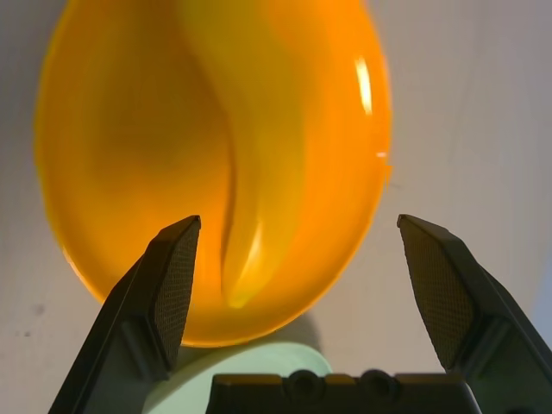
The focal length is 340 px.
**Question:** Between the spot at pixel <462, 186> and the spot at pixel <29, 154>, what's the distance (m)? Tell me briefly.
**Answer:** ~0.356 m

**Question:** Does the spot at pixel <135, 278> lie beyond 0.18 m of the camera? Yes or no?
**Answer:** No.

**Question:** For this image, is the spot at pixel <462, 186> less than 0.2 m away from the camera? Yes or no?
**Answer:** No.

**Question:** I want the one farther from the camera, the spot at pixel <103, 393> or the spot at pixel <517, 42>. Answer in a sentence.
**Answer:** I'd go with the spot at pixel <517, 42>.

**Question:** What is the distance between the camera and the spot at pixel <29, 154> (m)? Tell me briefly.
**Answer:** 0.128 m, roughly.

